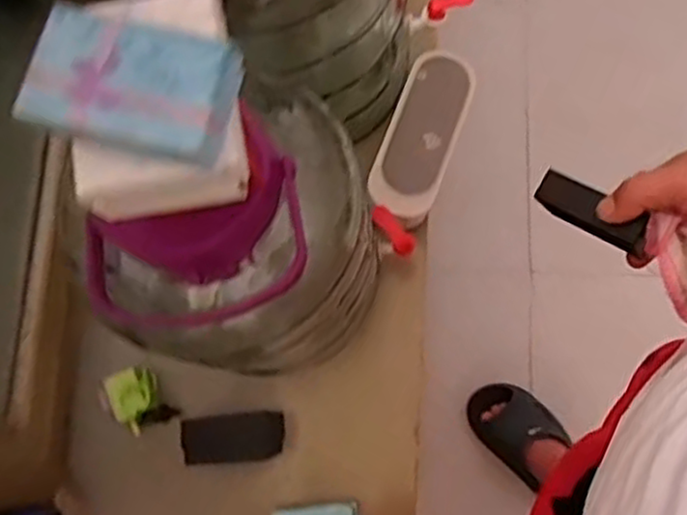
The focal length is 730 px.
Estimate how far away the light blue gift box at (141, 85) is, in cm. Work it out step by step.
Endpoints: (31, 58), (233, 110)
Physical size ~ 8.8 cm
Size in pixels = sqrt((233 - 31)**2 + (110 - 58)**2) = 209 px
Distance from the camera = focal length * physical size / size in pixels = 730 * 8.8 / 209 = 30.7 cm
